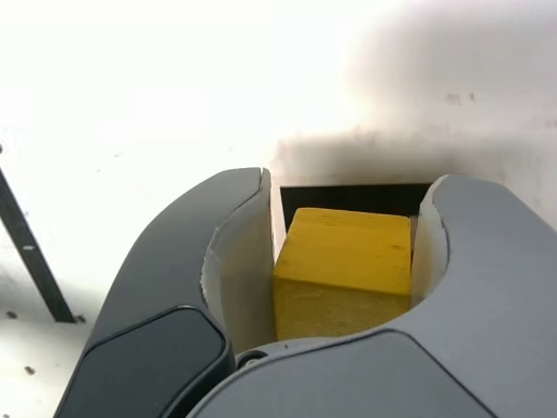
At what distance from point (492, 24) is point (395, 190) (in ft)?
0.260

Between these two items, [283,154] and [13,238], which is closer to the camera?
[283,154]

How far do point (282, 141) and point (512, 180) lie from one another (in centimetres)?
10.6

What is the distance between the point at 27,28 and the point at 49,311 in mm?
203

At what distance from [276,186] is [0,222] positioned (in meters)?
0.192

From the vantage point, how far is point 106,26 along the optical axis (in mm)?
193

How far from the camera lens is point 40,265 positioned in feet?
0.934

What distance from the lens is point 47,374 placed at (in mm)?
352

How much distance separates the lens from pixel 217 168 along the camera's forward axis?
21.9 centimetres

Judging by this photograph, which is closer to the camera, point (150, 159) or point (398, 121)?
point (398, 121)

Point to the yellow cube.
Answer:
[345, 273]

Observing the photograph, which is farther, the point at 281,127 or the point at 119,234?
the point at 119,234

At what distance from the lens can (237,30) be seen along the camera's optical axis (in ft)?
0.599

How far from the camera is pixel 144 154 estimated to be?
223 mm

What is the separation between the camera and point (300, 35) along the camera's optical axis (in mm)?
179

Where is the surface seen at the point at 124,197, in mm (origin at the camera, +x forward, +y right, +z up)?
(240, -89, 7)

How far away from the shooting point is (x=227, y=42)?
0.186 meters

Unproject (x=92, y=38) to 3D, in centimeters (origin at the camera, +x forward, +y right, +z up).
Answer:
(19.7, -8.9, 8.1)
